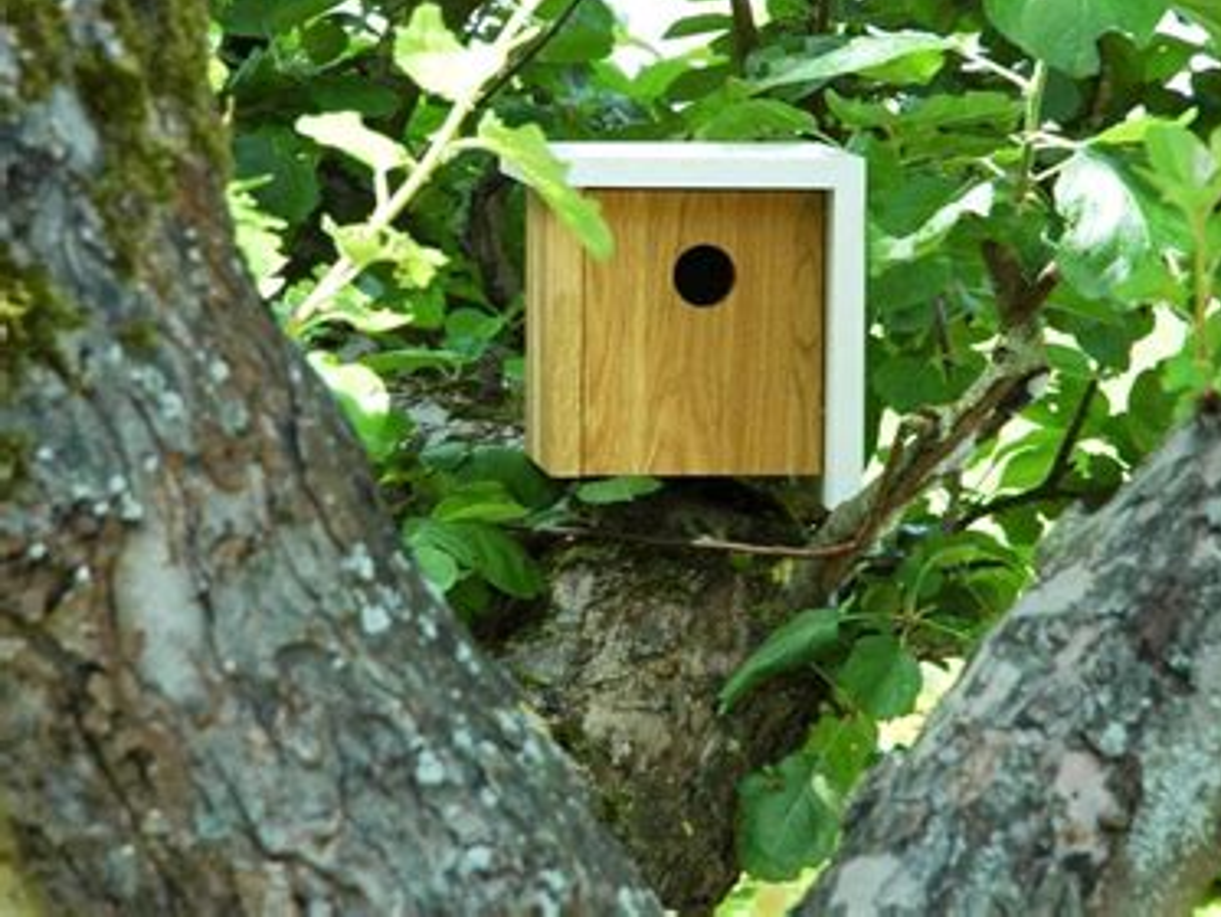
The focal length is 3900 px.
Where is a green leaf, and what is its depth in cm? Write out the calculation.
Location: (856, 57)
Opposite edges: (754, 83), (954, 40)
Size in pixels = √((954 - 754)² + (83 - 40)²) = 205 px
Actual size ≈ 9.5 cm
Depth = focal length · actual size / size in pixels = 3900 · 9.5 / 205 = 180.7 cm
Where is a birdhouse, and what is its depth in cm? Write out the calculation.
Location: (702, 316)
Opposite edges: (541, 466), (862, 165)
Size in pixels = √((862 - 541)² + (466 - 165)²) = 440 px
Actual size ≈ 22.2 cm
Depth = focal length · actual size / size in pixels = 3900 · 22.2 / 440 = 196.8 cm
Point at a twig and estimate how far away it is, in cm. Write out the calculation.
Location: (937, 447)
Opposite edges: (800, 597), (1058, 276)
Size in pixels = √((1058 - 800)² + (597 - 276)²) = 412 px
Actual size ≈ 20.6 cm
Depth = focal length · actual size / size in pixels = 3900 · 20.6 / 412 = 195.0 cm
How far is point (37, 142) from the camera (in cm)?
134.7
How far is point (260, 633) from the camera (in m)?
1.361
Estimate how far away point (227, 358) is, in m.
1.364
